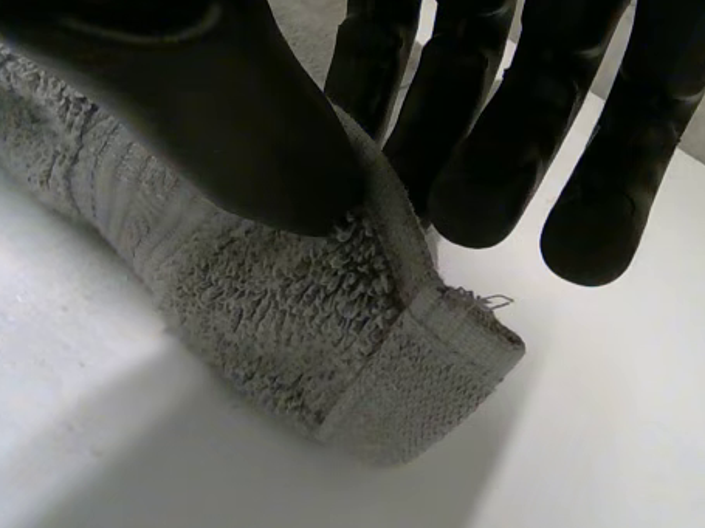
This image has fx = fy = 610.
point <121, 381> camera range = 14.2 cm.
point <104, 457>/point <605, 398> closer to camera = Point <104, 457>.
measured depth of point <569, 294> = 25.8 cm.
